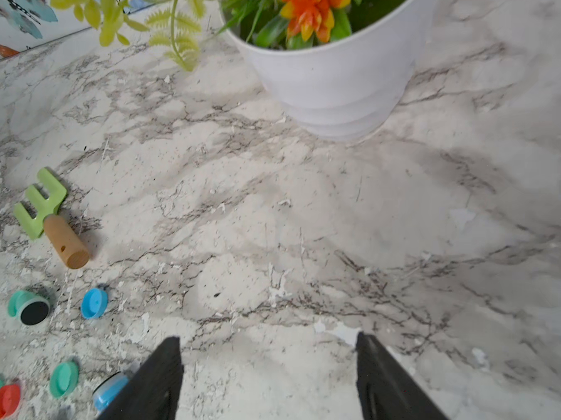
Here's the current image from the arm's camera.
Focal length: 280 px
Sideways distance, fingertips to the red cap at x=8, y=396 (centimetres)? Answer: left 25.6
On which side, left or right, of the fingers is the blue cap at x=94, y=303? Answer: left
Using the camera on the wrist, should the hand be nudged up or down to point right at the red cap at x=8, y=396? Answer: down
If the hand keeps moving straight where it points, how far until the fingertips are level with the red cap at x=8, y=396 (centimetres)? Just the number. Answer: 10.2
Which way is the wooden handle from the fingertips, left or right, and how far (centimetres)? Answer: left 18.8
